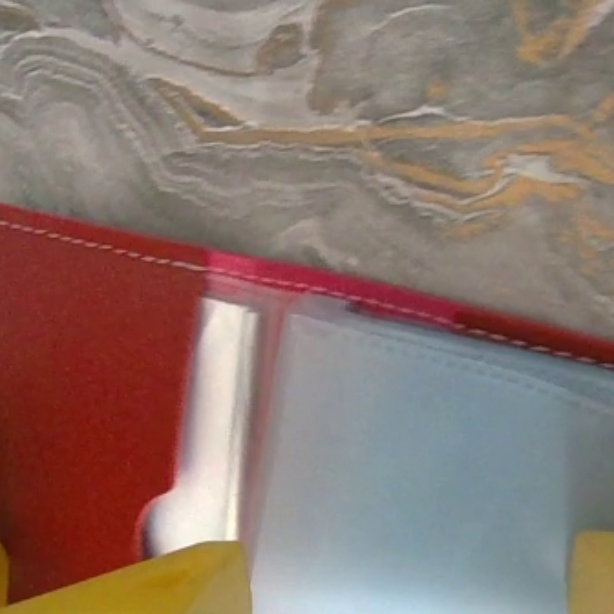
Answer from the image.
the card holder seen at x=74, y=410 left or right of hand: left
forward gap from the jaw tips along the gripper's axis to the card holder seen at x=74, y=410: 4cm
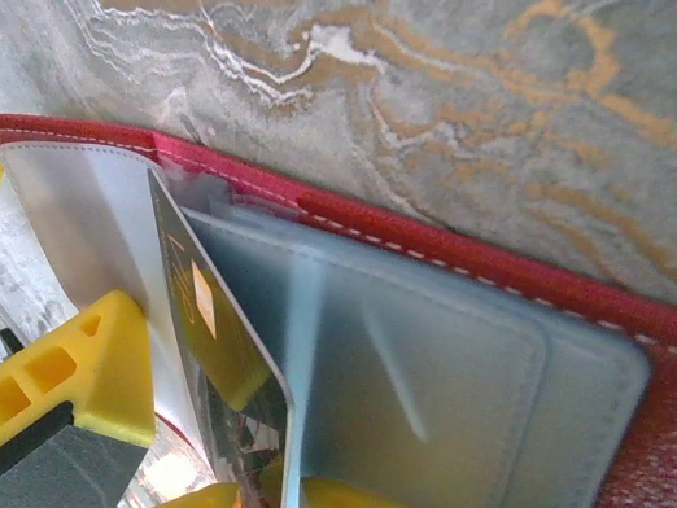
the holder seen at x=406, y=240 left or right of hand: right
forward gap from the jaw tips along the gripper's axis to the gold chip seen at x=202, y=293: 1cm
